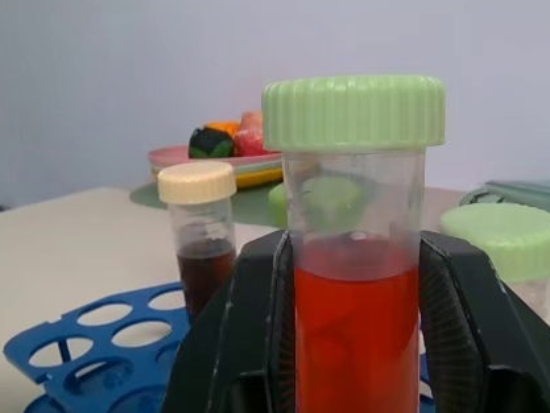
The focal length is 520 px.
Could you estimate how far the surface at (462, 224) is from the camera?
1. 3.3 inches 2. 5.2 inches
2
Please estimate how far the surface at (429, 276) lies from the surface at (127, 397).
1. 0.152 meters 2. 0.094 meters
1
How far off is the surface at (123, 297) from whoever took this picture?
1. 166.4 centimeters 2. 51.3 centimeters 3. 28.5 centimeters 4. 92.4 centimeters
3
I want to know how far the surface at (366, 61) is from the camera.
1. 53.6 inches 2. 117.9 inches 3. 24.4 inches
3
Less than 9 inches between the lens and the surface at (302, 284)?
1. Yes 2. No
1
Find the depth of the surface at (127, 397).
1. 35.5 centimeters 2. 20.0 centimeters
2
